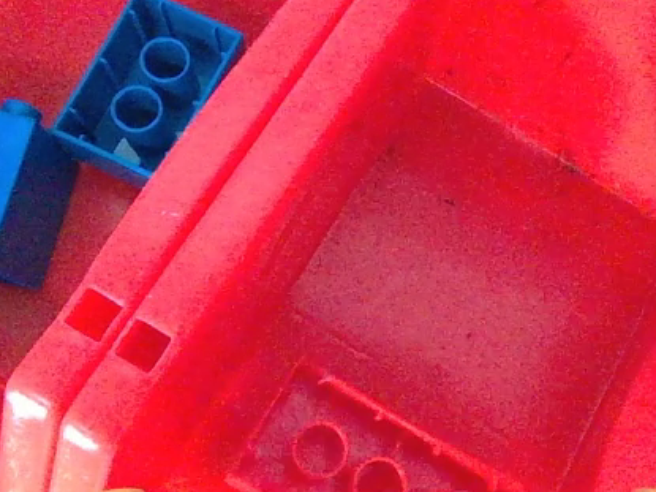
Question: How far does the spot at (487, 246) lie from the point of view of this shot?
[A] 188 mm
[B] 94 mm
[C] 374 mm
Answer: A

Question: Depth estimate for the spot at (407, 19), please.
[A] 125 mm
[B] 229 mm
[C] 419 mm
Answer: A

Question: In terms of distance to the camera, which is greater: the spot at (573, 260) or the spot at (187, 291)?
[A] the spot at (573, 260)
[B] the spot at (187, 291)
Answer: A

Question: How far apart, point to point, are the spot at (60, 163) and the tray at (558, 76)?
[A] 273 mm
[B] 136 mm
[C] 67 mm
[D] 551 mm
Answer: B

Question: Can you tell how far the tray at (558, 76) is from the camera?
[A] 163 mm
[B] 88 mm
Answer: A

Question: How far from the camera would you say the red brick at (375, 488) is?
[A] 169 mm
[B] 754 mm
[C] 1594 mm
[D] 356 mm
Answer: A

